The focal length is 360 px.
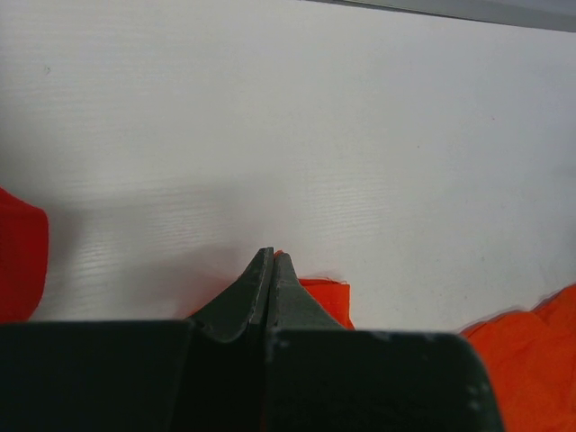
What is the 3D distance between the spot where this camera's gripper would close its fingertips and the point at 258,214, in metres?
0.083

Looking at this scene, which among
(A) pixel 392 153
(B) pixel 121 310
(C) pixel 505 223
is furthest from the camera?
(C) pixel 505 223

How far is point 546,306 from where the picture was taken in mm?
335

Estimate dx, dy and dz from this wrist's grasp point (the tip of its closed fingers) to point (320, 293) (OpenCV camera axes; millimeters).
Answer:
(28, 32, 85)

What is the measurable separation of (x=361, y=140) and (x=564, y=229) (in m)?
0.257

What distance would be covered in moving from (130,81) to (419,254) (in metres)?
0.237

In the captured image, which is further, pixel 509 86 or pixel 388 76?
pixel 509 86

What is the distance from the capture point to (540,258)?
1.115ft

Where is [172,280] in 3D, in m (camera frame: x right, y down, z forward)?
(-0.066, 0.035, 0.206)

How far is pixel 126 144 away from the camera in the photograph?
0.200 meters

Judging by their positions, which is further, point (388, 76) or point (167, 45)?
point (388, 76)

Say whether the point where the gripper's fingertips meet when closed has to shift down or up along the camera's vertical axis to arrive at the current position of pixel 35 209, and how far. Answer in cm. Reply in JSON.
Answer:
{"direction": "up", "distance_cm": 2.1}

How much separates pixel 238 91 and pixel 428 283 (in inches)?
8.03

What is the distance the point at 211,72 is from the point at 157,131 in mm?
52

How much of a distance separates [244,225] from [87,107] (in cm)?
11.0

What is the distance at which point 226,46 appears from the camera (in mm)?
227

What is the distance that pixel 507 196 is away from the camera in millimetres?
326

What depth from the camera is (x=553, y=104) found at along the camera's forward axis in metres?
0.365

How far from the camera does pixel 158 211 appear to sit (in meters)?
0.205

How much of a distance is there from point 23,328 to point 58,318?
0.594 feet

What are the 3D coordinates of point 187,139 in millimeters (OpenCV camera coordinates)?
(-60, -49, 214)

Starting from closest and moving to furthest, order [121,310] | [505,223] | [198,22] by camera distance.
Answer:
[121,310] → [198,22] → [505,223]

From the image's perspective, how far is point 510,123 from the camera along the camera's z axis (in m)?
0.335

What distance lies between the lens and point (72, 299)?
18.5 cm

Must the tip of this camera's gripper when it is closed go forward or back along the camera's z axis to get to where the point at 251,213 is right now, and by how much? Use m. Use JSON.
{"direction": "forward", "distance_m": 0.078}

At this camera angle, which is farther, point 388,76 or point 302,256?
point 388,76

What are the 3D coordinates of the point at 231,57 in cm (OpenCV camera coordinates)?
(-3.5, -10.6, 22.8)
